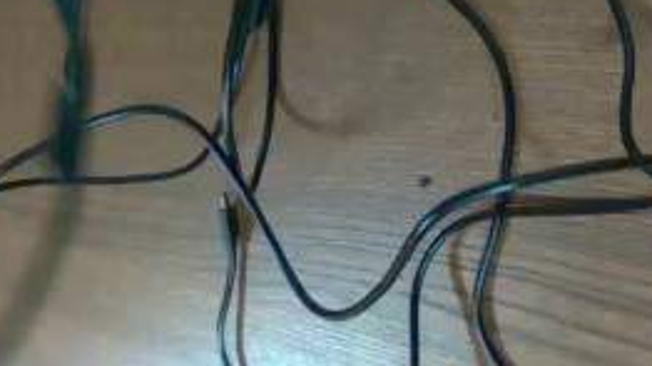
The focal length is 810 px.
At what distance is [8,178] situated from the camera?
0.498 meters

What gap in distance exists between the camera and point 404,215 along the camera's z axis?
0.326 m

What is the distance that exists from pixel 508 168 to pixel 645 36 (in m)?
0.067

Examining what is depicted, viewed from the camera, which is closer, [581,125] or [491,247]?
[581,125]

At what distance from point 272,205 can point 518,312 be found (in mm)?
124

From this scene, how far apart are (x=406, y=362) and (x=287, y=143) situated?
0.108 m

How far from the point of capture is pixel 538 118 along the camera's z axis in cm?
28.5

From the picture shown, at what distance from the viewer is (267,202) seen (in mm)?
371

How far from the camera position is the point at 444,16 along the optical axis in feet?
0.993

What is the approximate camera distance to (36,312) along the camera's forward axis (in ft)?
1.636

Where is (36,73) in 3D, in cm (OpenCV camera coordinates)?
(-16.4, -6.2, 46.6)

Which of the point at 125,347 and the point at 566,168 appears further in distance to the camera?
the point at 125,347

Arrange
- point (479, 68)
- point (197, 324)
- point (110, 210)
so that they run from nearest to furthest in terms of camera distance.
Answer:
point (479, 68)
point (197, 324)
point (110, 210)

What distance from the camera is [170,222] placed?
1.358ft

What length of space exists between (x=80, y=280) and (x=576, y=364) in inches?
11.47

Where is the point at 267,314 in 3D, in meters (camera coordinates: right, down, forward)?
(-0.027, 0.062, 0.380)

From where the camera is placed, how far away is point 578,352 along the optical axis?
0.287 metres

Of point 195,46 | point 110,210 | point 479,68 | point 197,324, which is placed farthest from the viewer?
point 110,210

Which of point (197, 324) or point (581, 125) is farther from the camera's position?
point (197, 324)

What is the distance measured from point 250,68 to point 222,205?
0.222ft

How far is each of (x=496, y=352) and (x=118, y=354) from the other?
0.235 metres

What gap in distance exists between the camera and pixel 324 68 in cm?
34.0

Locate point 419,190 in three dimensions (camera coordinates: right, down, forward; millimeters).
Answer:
(37, 3, 320)
